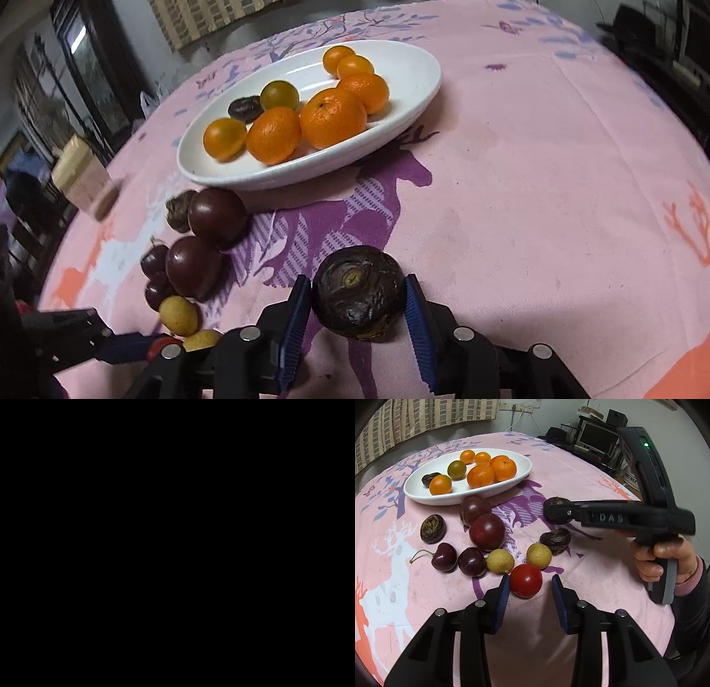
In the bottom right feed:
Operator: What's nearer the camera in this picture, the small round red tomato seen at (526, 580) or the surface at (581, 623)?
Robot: The surface at (581, 623)
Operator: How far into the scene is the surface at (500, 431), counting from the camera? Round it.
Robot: 85 centimetres
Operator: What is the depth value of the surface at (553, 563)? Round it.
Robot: 15 centimetres
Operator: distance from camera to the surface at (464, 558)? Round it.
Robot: 11 centimetres
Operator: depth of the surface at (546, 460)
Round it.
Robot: 33 centimetres
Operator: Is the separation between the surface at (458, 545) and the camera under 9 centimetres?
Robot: No
